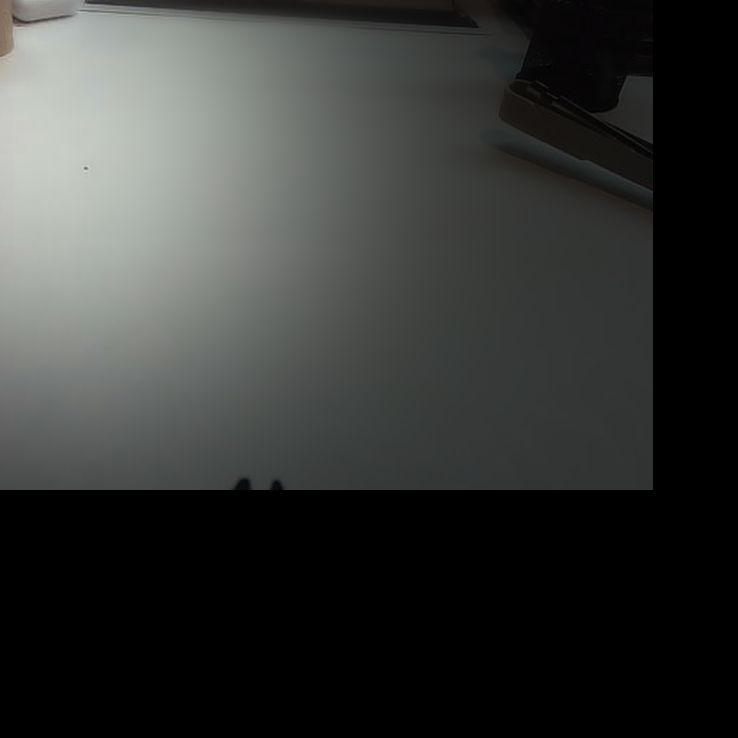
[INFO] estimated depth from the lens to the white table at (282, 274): 0.316 m
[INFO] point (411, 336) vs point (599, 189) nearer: Point (411, 336)
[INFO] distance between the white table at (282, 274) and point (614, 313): 0.165 m
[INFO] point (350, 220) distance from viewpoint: 0.358 m
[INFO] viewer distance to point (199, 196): 0.360 m
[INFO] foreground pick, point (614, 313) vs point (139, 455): Point (139, 455)
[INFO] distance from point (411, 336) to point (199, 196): 0.147 m
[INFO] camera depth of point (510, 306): 0.316 m
